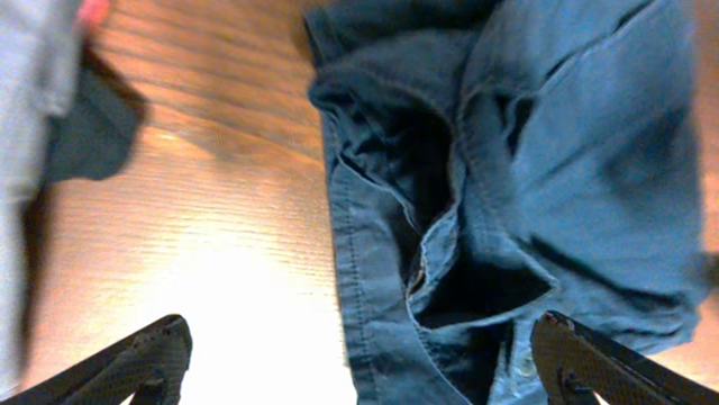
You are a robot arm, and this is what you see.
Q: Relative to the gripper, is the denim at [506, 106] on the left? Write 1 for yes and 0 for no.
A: 0
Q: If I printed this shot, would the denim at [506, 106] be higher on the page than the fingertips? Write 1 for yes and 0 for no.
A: 1
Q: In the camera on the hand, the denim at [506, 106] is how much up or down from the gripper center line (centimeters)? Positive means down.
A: -2.5
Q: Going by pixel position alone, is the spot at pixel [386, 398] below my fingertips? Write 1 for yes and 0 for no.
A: 1
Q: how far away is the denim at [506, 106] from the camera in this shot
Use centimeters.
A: 23.4
